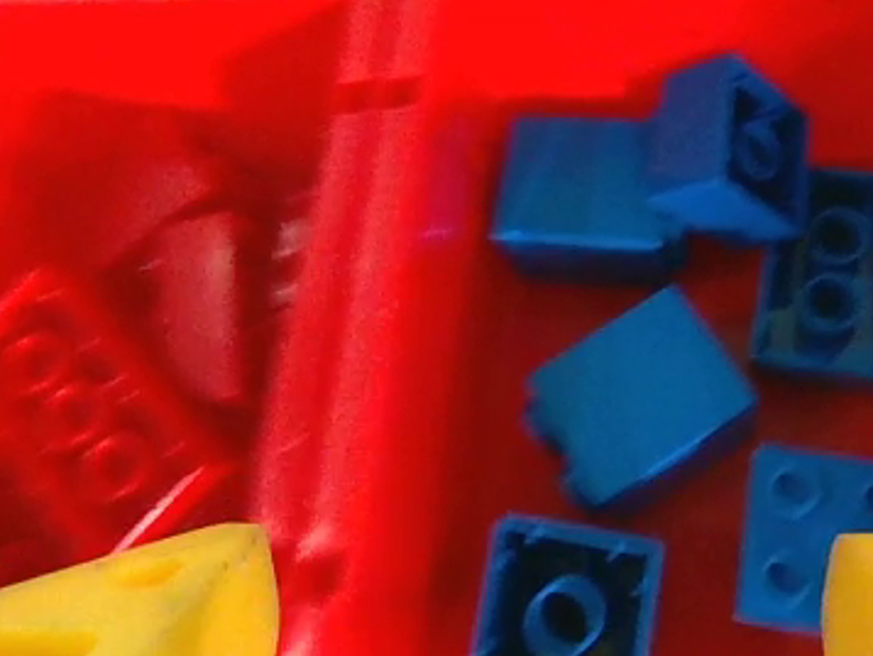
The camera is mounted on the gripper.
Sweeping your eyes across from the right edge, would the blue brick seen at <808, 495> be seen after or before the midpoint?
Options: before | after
before
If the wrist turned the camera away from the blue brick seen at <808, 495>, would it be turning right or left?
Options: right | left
left
